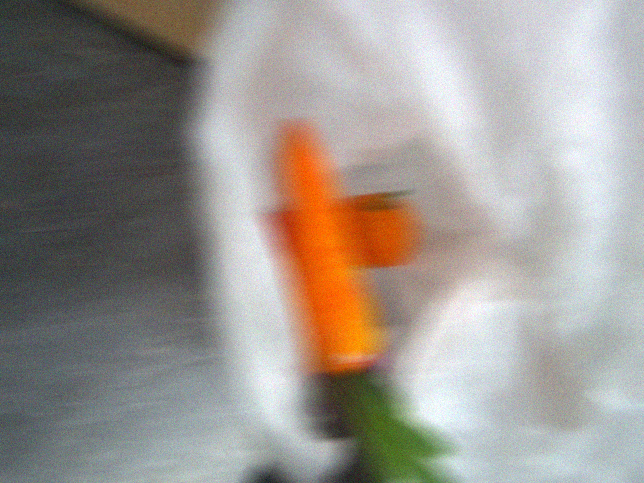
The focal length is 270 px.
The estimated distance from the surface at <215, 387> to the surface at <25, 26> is two hundred forty-five millimetres.
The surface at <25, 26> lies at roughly one hundred fifty-five millimetres from the camera.
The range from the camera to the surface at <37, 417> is one hundred forty-one millimetres.
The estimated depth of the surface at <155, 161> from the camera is one hundred ninety millimetres.
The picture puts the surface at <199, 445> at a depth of one hundred eighty-six millimetres.
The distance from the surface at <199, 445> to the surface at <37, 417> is ninety-one millimetres.
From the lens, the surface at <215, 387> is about one hundred ninety-seven millimetres away.
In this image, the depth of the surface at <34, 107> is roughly one hundred fifty-three millimetres.
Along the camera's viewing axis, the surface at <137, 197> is one hundred eighty-one millimetres out.
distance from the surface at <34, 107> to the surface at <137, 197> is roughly sixty-nine millimetres
